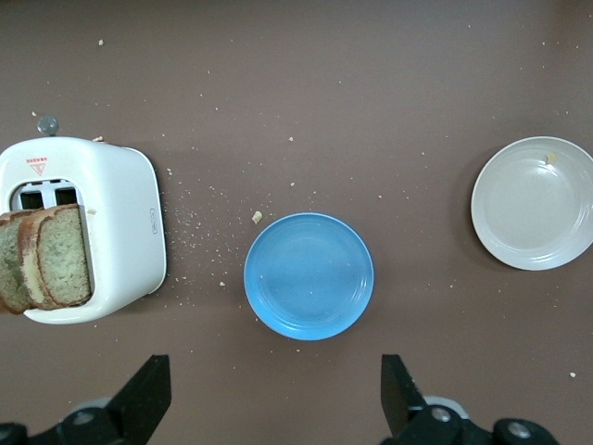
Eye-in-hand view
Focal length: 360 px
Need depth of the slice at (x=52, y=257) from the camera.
About 369 millimetres.
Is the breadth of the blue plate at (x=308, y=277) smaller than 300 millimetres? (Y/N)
Y.
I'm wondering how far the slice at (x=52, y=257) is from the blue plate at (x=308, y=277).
About 337 millimetres.
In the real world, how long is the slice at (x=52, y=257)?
About 105 millimetres.
